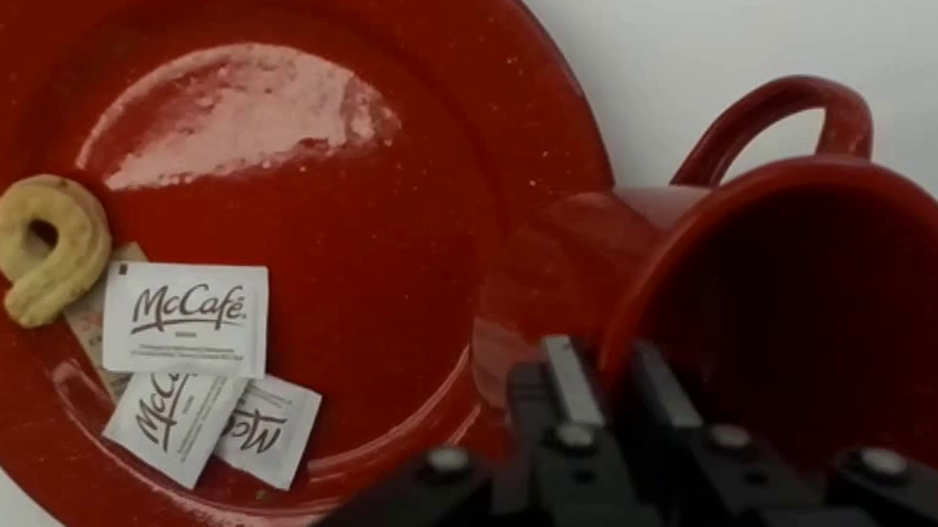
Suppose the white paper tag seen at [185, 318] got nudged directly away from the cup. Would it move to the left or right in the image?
left
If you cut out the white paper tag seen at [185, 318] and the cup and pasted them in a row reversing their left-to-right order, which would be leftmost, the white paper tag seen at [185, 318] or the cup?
the cup
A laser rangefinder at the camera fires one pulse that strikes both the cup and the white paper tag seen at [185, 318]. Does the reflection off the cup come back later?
no
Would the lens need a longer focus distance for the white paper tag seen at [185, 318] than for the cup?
yes
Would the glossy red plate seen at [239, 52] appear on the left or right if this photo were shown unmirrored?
left
